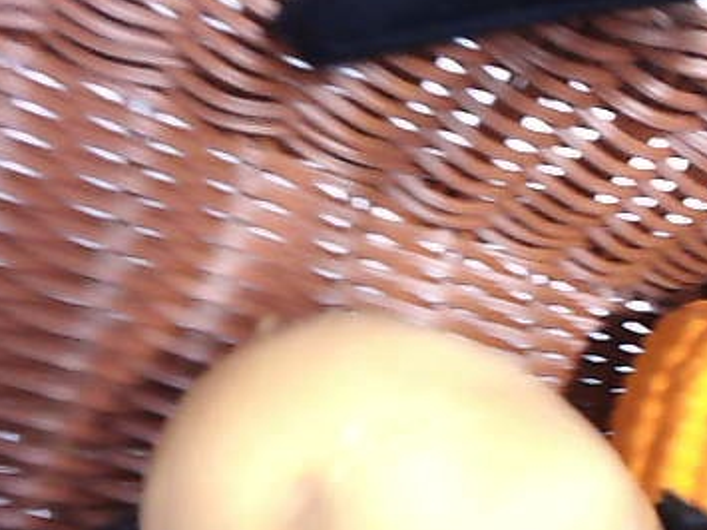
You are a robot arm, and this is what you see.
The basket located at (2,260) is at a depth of 6.7 in.
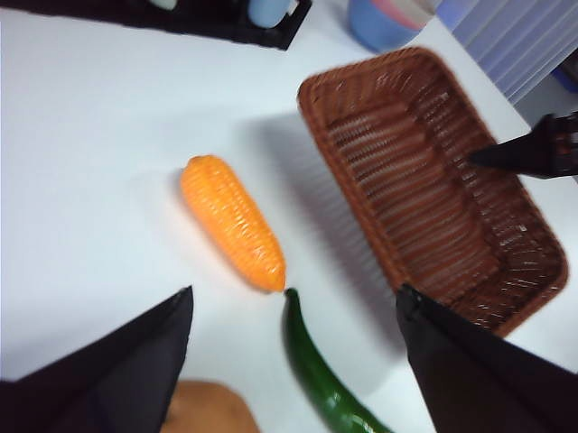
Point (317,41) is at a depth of 26.3 in.
